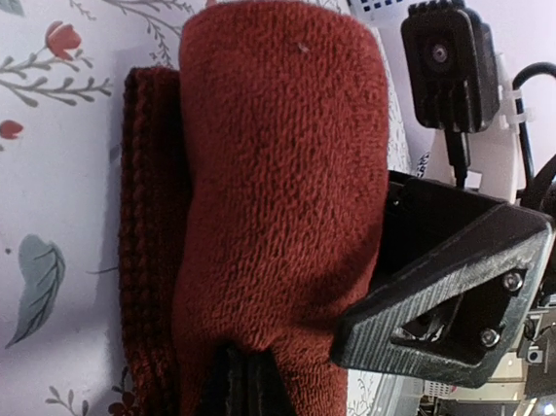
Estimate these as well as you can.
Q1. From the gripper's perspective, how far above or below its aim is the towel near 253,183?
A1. Up: 5.4 centimeters.

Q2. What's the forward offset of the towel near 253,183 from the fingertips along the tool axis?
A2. 0.9 centimeters.

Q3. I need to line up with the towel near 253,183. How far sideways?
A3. Right: 0.2 centimeters.

